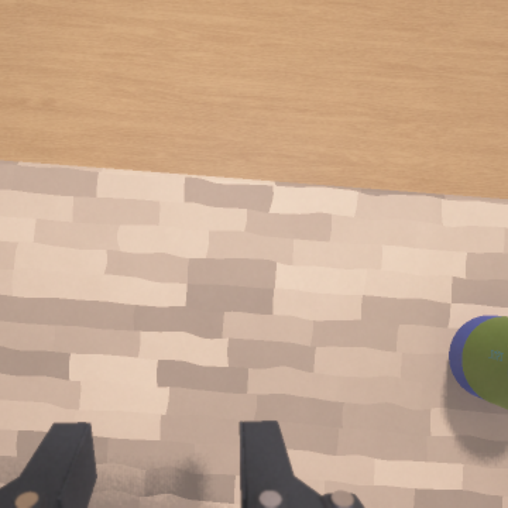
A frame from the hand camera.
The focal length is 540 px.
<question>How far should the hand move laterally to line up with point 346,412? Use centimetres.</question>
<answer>right by 7.8 cm</answer>
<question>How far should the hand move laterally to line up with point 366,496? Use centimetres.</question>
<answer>right by 8.7 cm</answer>
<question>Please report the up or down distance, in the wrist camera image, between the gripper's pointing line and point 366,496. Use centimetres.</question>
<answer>down by 10.8 cm</answer>
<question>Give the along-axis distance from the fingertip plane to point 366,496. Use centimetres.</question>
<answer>9.7 cm</answer>
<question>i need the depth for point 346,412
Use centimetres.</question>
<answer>27.5 cm</answer>
